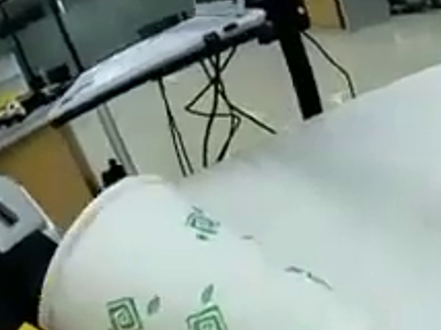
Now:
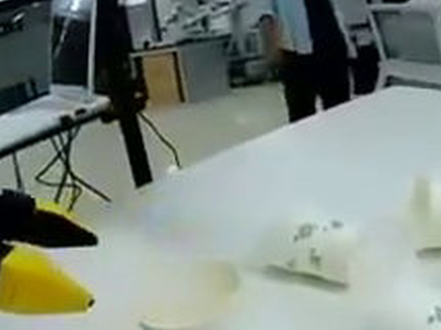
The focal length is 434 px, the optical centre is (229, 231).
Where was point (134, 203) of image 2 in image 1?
[305, 138]
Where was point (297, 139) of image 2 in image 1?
out of view
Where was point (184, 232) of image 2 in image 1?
[370, 180]
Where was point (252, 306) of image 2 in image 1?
out of view
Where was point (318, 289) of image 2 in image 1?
out of view
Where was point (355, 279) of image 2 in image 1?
out of view
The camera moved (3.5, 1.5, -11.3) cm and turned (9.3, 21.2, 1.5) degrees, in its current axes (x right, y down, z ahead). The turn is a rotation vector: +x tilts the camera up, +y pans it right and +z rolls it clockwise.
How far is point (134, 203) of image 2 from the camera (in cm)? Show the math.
Same point in image 1: (305, 138)
Lens distortion: small
With the camera's turn undone = (305, 138) rotated by (-9.3, -21.2, -1.5) degrees = (141, 210)
Shift in x = 141 - 134 = 7 px, too small to triangulate
Estimated depth ≈ 62.9 cm
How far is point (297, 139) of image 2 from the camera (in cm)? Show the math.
Same point in image 1: out of view, so can't triangulate
Estimated depth ≈ 79.6 cm
